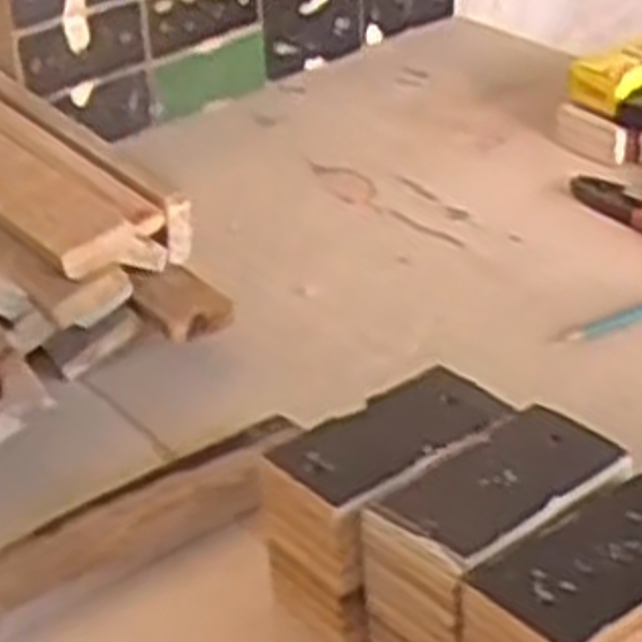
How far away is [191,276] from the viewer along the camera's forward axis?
91.2 cm

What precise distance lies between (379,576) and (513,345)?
0.945ft

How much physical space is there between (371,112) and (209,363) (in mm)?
369

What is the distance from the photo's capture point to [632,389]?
0.839m

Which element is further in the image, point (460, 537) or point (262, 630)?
point (262, 630)

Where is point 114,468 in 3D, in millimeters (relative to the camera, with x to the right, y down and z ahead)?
(-120, 86, 802)

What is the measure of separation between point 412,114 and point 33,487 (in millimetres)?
519

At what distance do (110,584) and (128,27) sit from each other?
1.838ft

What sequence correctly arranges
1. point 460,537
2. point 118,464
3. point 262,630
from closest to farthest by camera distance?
1. point 460,537
2. point 262,630
3. point 118,464

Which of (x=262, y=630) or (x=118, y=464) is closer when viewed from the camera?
(x=262, y=630)

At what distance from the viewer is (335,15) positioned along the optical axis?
1.244 meters

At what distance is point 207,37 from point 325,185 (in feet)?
0.606

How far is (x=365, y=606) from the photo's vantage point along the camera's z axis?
65.0 centimetres

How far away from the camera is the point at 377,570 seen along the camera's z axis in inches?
24.79

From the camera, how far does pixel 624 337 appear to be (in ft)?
2.913

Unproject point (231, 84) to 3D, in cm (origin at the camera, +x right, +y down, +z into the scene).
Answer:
(-7.7, -20.3, 120.9)

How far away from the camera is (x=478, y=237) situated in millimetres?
998

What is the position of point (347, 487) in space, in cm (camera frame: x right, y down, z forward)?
(1.2, 7.7, 63.8)

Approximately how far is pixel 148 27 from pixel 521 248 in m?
0.367

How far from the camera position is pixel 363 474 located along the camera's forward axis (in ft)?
2.116

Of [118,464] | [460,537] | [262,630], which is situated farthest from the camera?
[118,464]

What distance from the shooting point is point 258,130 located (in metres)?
1.152
